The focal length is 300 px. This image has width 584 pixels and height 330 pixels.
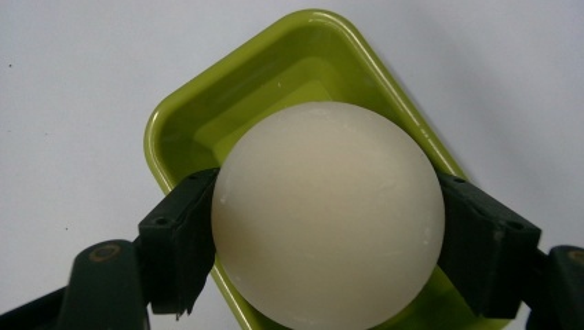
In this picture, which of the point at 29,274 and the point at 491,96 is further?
the point at 29,274

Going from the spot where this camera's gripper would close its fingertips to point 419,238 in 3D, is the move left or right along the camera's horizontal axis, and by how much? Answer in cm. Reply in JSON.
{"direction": "right", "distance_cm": 1.9}

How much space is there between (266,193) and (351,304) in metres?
0.030

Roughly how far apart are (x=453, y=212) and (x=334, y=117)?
0.037 metres

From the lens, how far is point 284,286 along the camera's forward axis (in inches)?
2.63

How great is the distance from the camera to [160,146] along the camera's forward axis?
111 millimetres

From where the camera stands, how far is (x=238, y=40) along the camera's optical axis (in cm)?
14.7

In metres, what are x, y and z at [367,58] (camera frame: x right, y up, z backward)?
(0.026, 0.037, -0.102)

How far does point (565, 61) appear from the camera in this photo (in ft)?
0.416

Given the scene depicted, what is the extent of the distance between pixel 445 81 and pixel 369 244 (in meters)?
0.102

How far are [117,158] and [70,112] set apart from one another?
0.125 feet

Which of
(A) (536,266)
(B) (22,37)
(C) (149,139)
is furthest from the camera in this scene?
(B) (22,37)

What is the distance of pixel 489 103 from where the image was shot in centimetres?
12.9

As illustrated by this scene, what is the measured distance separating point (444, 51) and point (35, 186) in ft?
0.696

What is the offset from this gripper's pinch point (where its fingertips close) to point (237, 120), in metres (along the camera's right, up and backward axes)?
(-0.033, 0.028, -0.020)

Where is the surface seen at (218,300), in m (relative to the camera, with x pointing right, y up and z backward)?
(-0.033, -0.062, -0.136)

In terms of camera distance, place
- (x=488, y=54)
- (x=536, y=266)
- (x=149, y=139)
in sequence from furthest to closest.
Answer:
(x=488, y=54)
(x=149, y=139)
(x=536, y=266)

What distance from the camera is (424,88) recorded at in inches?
5.25

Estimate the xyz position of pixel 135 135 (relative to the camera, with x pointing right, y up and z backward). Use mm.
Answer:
(-78, 15, -149)

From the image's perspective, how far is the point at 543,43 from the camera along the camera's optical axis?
0.128 m

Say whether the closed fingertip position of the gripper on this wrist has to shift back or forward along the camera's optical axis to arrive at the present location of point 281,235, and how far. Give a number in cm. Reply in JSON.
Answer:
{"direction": "back", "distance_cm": 4.6}

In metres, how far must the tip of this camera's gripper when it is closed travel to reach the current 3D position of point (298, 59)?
0.054

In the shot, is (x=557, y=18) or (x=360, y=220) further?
(x=557, y=18)

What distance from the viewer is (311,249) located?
65mm

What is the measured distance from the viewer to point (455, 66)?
13.2cm

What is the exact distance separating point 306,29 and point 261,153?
0.062m
